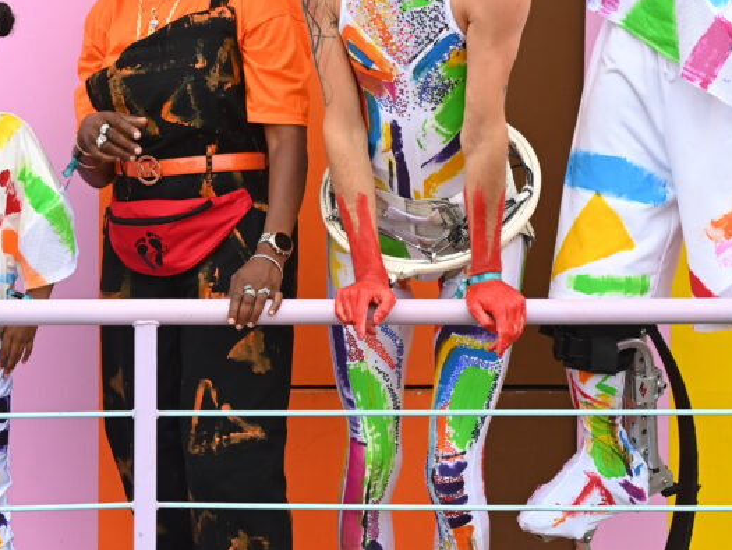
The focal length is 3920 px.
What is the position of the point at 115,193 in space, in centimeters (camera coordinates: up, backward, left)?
(17, -830, 53)

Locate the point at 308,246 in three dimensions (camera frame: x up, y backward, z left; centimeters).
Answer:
(7, -935, 14)

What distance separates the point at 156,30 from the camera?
27.0 ft

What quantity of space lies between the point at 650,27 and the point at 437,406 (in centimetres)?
89

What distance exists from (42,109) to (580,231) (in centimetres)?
170

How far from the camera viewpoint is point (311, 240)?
9.36 metres

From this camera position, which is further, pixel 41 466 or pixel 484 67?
pixel 41 466

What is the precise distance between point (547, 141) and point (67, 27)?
1.17 metres

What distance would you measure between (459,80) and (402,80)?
115mm

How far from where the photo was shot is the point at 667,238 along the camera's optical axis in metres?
8.20

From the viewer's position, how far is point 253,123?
8.18 metres

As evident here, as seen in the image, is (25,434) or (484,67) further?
(25,434)

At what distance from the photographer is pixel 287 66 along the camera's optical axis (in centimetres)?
813

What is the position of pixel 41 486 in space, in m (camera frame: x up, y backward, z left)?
(-0.50, -9.33, 0.77)

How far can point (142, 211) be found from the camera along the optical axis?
8.13 metres

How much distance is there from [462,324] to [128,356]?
3.37 feet

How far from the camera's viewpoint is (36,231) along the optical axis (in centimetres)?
830

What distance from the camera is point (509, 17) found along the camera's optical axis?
300 inches

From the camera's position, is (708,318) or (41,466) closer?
(708,318)

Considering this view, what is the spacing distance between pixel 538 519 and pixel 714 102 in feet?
3.07

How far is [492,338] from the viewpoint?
7.79m
